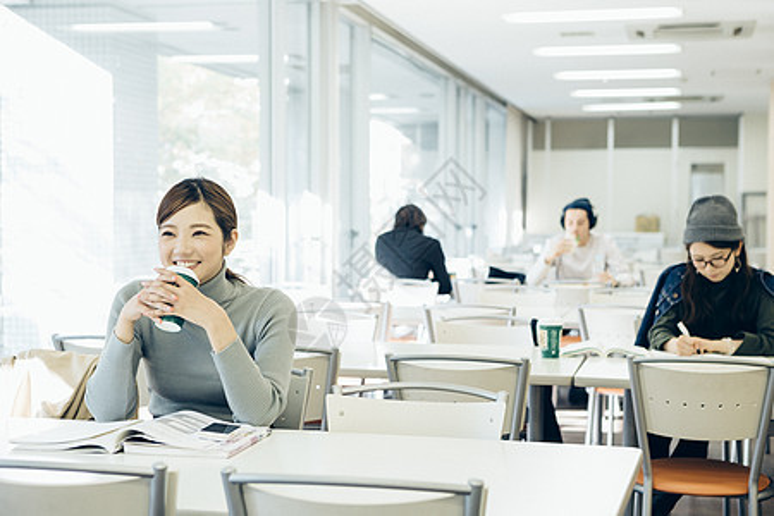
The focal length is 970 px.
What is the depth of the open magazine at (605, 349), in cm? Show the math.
Opposite edges: (560, 351), (649, 351)
Physical size ≈ 30.9 cm
Size in the image = 649 - 560 = 89 px
Depth = focal length · physical size / size in the image = 970 · 30.9 / 89 = 336.8 cm
